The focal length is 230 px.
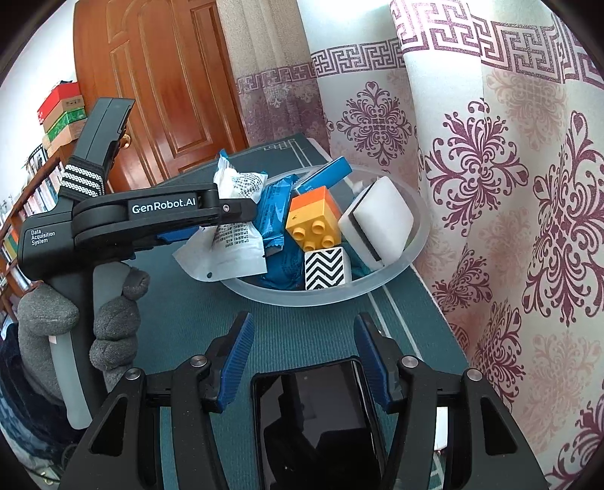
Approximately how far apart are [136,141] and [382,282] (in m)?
1.147

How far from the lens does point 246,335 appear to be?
105 millimetres

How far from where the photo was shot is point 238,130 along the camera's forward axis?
2.845 ft

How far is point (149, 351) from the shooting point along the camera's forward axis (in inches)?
6.97

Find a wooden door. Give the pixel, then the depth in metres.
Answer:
(162, 94), 0.672 metres

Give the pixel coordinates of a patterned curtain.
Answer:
(529,188)

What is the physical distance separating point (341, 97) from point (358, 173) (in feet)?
0.499

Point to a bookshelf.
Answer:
(22, 210)

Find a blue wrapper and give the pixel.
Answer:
[275,215]

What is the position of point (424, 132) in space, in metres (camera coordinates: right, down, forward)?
(0.092, -0.094, 0.142)

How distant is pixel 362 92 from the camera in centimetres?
29.4

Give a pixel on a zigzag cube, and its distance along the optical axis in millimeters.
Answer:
(326,270), 166 millimeters

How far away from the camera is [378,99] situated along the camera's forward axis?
11.50 inches

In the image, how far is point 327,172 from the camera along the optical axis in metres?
0.198

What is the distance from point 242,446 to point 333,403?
70 mm

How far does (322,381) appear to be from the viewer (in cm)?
13.0

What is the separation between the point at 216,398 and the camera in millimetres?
61

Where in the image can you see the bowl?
[415, 241]

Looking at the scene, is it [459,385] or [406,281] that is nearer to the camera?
[459,385]

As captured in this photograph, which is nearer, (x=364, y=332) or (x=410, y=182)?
(x=364, y=332)

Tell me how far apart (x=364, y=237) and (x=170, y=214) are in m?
0.118

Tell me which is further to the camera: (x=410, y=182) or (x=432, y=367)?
(x=410, y=182)

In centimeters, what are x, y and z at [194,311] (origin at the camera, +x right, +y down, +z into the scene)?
(-10.6, 5.5, 20.6)
